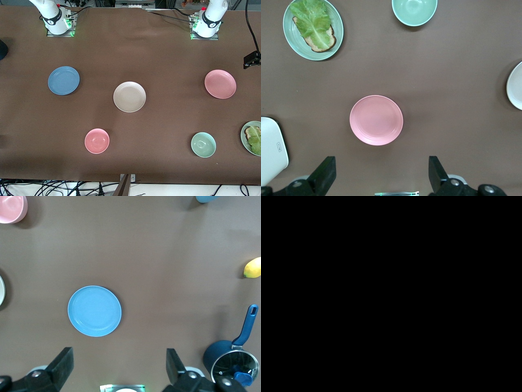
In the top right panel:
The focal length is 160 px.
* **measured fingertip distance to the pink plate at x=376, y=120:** 44.6cm
